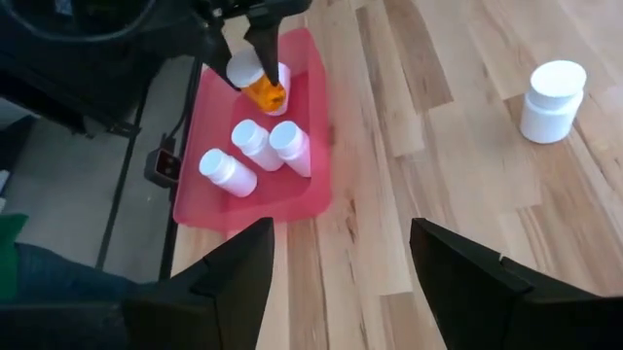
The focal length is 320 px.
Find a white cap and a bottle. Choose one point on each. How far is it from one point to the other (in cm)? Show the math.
White cap: at (559, 78), depth ≈ 24.5 cm
Bottle: at (230, 175), depth ≈ 38.4 cm
Difference across the image ≈ 30.5 cm
Depth difference = 38.4 − 24.5 = 13.9 cm
Distance = √(difference across the image² + depth difference²) = √(30.5² + 13.9²) = 33.5 cm
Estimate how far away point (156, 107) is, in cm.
230.5
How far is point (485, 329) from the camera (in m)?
0.067
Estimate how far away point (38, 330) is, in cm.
3.6
